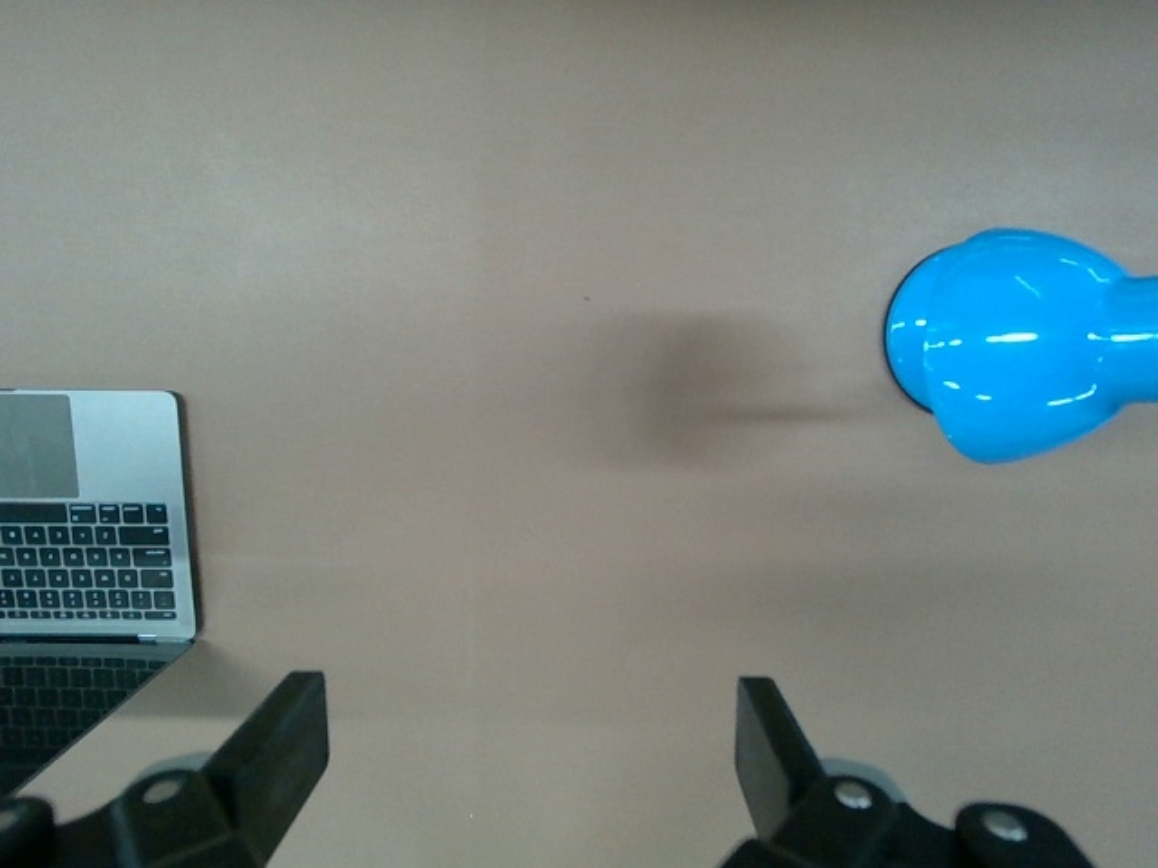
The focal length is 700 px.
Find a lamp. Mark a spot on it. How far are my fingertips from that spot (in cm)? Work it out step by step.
Where the fingertips would meet: pixel (537, 691), depth ≈ 16.4 cm
Lamp: pixel (1014, 344), depth ≈ 31.3 cm
Ahead = object depth - fingertip depth = 31.3 - 16.4 = 14.9 cm
Right of the fingertips ≈ 20.5 cm
Down from the fingertips ≈ -10.1 cm
Straight-line distance = sqrt(ahead^2 + right^2 + down^2) = sqrt(14.9^2 + 20.5^2 + (-10.1)^2) = 27.3 cm
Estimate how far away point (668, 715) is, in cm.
61.2
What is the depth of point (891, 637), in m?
0.603
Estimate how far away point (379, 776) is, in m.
0.617
